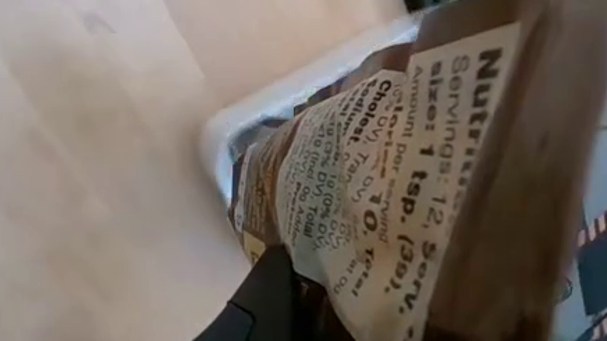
How far from the camera would you say the point at (437, 121) is in m? Answer in a sentence.
The estimated depth of the point at (437, 121) from the camera is 0.063 m.
farther from camera: the dark brown crinkled pouch @ (426, 209) or the point at (588, 244)? Answer in a sentence.
Depth comparison of the dark brown crinkled pouch @ (426, 209) and the point at (588, 244): the farther is the point at (588, 244).
What depth does the camera see the point at (60, 6) at in m? Answer in a sentence.
The distance between the lens and the point at (60, 6) is 0.234 m.
So is the point at (276, 265) further from the camera than 0.05 m, would you say? (yes/no)
yes
camera to the point at (364, 113) distance pls
Answer in m. Answer in a sentence.
The camera sees the point at (364, 113) at a depth of 0.079 m.
How far away does the point at (364, 137) sit from the point where this was shot in m? Answer in a sentence.
From where the picture was taken, the point at (364, 137) is about 0.077 m away.
how far is the dark brown crinkled pouch @ (426, 209) from the point at (276, 265) in real life
Answer in m. Answer in a sentence.
Taking depth into account, the point at (276, 265) and the dark brown crinkled pouch @ (426, 209) are 0.038 m apart.
How far back from the lens is the point at (333, 223) in m? Answer in a sentence.
From the viewpoint of this photo, the point at (333, 223) is 0.080 m away.
